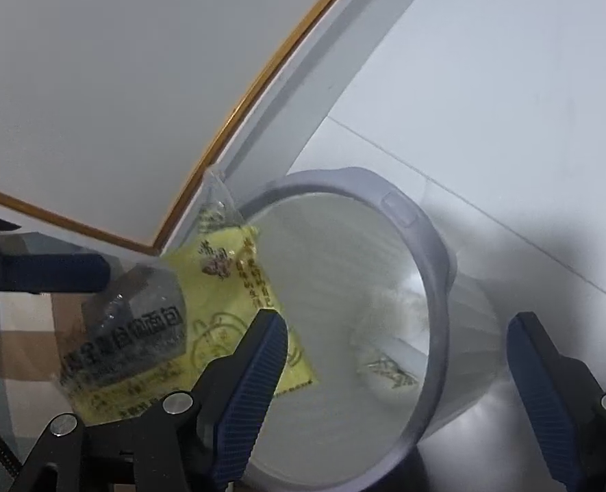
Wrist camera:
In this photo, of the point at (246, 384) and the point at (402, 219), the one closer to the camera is the point at (246, 384).
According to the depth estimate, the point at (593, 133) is 352mm from the camera.
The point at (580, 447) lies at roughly 61mm from the camera.
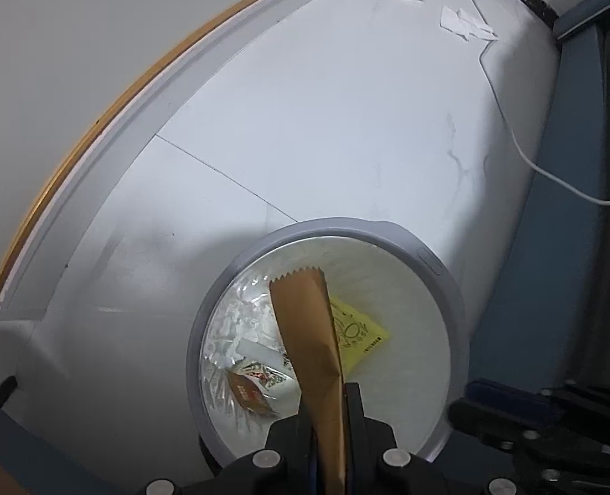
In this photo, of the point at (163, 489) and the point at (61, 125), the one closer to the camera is the point at (163, 489).
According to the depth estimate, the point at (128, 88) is 313mm from the camera.
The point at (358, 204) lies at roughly 492mm from the camera.
